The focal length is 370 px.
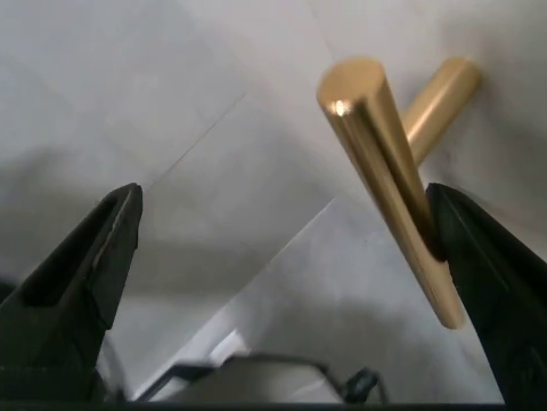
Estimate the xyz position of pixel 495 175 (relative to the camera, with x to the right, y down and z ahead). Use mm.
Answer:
(110, -15, 190)

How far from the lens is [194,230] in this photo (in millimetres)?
705

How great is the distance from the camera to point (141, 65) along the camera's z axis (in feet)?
1.61

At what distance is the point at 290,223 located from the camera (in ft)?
2.71

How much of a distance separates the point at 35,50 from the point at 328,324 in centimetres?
66.9

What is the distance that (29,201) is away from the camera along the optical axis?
52.6 cm

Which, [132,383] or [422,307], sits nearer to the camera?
[422,307]

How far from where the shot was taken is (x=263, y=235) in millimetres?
810

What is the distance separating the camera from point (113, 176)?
1.853ft

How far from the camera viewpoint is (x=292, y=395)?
53.1 cm

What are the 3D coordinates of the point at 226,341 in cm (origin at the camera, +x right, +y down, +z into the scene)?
(-10.8, 31.1, 84.6)

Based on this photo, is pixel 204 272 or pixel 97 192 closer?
pixel 97 192

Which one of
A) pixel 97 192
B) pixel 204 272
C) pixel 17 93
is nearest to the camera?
pixel 17 93

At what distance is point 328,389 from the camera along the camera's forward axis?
20.17 inches

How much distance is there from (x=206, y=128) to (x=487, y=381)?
0.60 metres

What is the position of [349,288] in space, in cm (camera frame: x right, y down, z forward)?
(15.6, 17.1, 77.8)

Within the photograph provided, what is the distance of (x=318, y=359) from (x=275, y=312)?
0.454 feet

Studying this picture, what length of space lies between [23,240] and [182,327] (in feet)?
1.38

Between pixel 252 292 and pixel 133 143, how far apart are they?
1.534 feet

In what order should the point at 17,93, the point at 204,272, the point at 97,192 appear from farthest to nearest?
the point at 204,272, the point at 97,192, the point at 17,93

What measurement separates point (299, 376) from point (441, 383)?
0.26 m

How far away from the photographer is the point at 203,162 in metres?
0.63

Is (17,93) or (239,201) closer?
(17,93)
